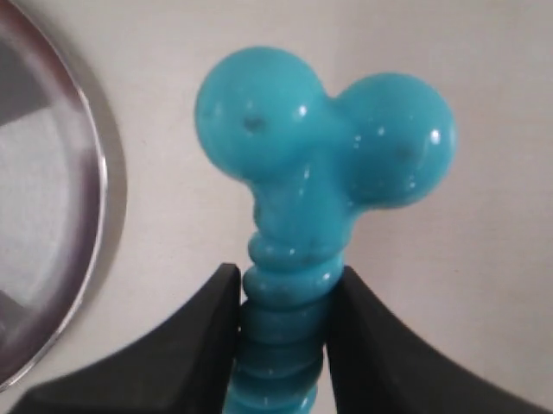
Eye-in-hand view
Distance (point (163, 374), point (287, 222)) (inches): 1.7
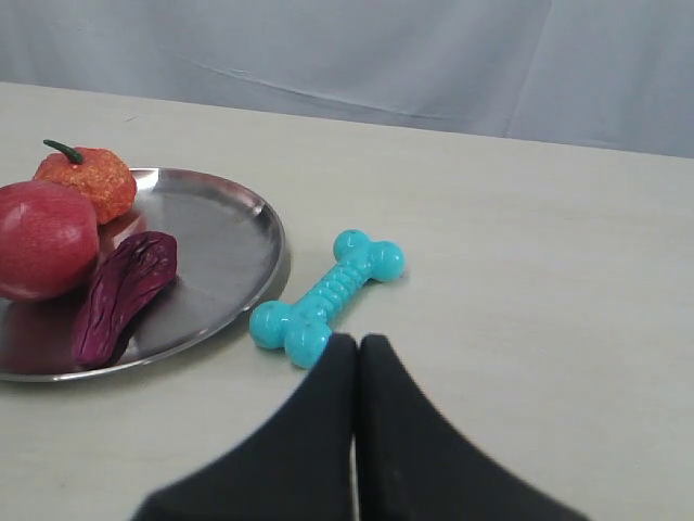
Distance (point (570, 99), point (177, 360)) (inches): 34.3
